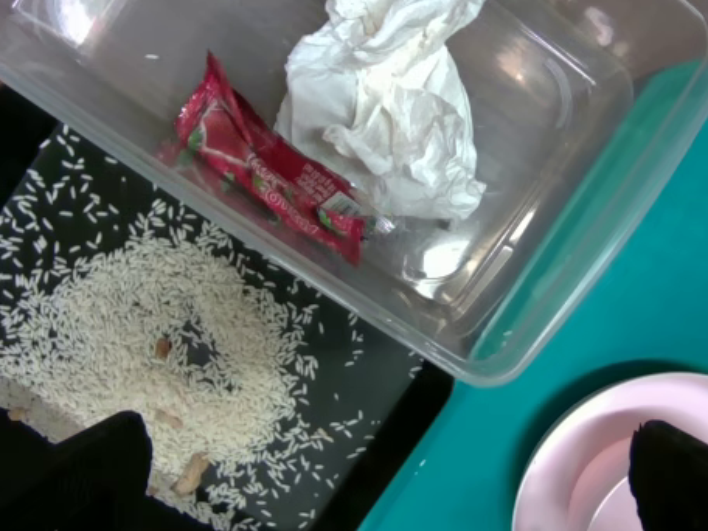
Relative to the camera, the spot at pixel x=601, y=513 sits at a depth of 30 cm.
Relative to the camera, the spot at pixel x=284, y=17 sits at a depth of 28 cm.
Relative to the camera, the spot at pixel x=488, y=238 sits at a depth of 29 cm.
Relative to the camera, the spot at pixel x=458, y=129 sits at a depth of 24 cm.
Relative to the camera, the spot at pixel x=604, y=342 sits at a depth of 30 cm.
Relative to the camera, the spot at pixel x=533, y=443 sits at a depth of 30 cm.
